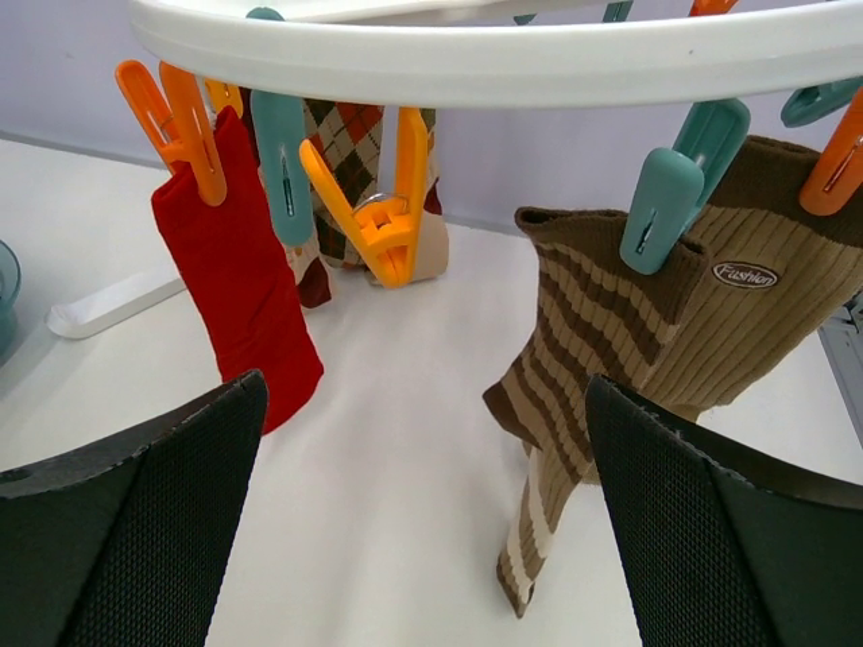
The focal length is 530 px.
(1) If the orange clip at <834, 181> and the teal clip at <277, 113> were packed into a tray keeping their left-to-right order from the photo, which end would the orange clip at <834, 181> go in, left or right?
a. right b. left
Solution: a.
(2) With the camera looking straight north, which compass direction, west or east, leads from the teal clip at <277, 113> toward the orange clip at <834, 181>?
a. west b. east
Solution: b.
